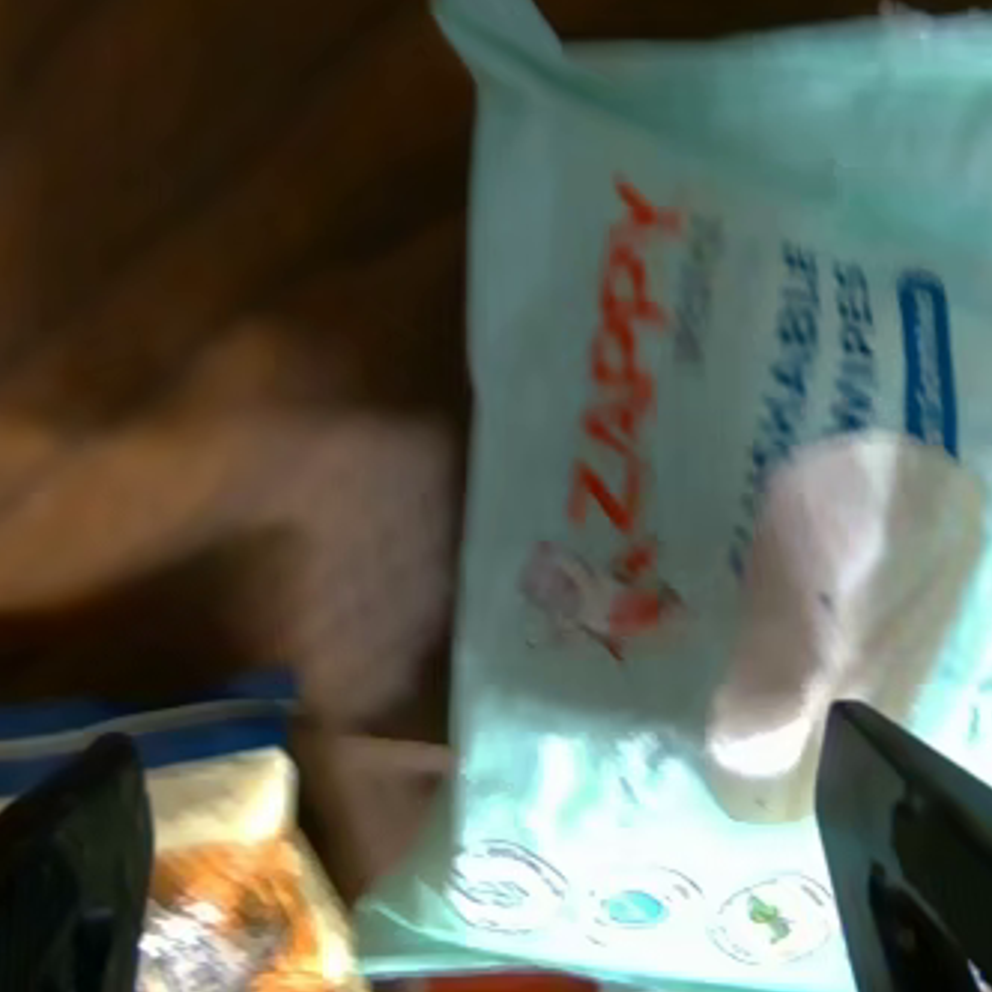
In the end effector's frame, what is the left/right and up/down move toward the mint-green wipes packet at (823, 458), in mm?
35 mm to the right; 32 mm up
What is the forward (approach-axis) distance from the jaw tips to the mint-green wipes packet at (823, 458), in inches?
about 0.5 in
